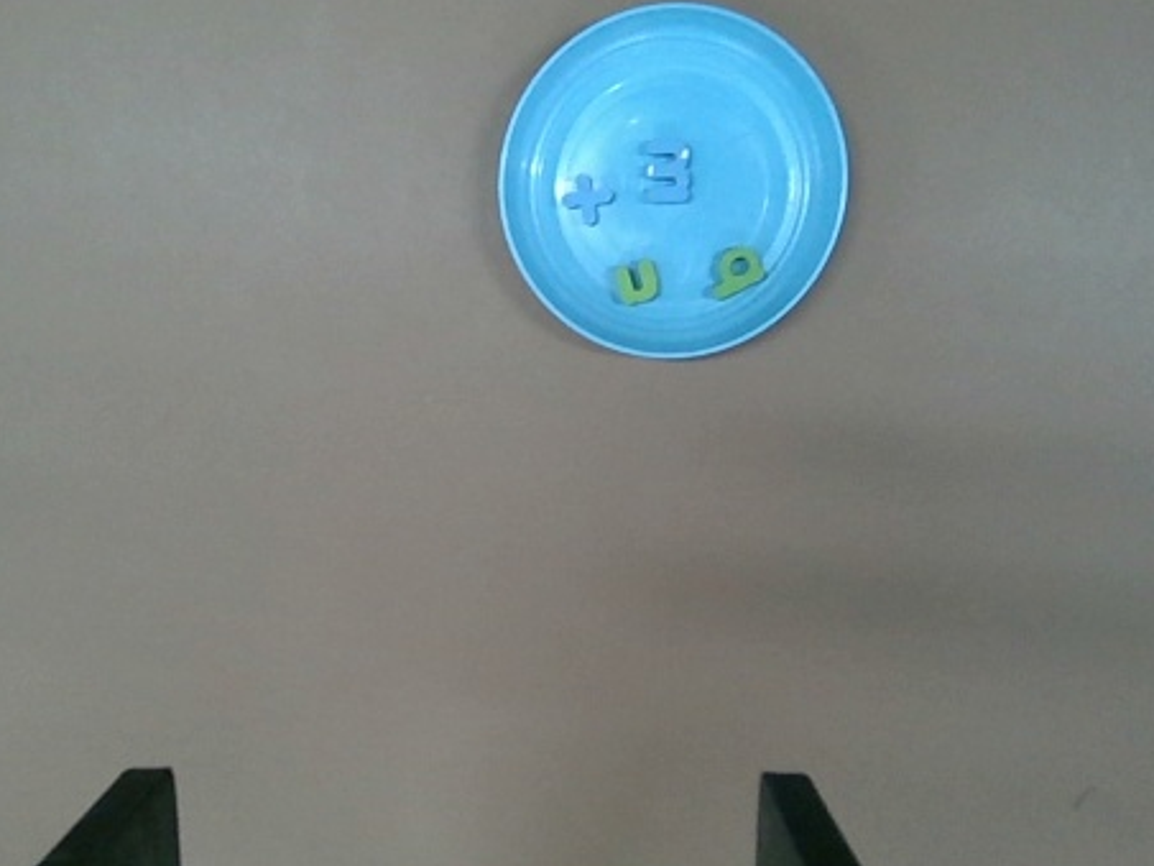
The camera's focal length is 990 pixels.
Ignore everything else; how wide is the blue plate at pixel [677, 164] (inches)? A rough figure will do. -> 8 in
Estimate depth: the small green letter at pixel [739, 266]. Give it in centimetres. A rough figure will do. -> Roughly 59 cm.
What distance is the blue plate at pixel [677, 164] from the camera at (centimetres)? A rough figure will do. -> 58 cm.
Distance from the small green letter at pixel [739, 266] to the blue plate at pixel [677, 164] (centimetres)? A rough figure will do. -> About 7 cm.
